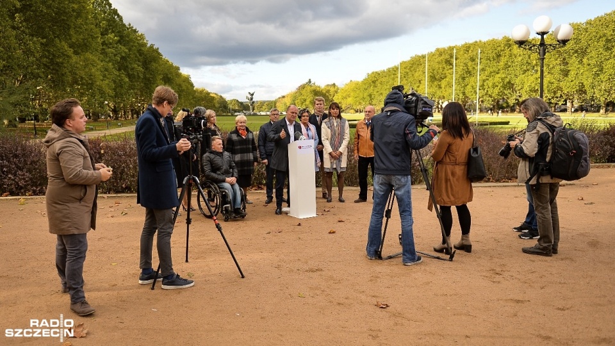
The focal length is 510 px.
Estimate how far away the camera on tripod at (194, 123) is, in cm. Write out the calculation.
Endpoints: (197, 107), (197, 134)
Physical span ≈ 28.2 cm
Span in pixels = 134 − 107 = 27 px
Depth = focal length × physical span ÷ span in pixels = 510 × 28.2 ÷ 27 = 532.7 cm
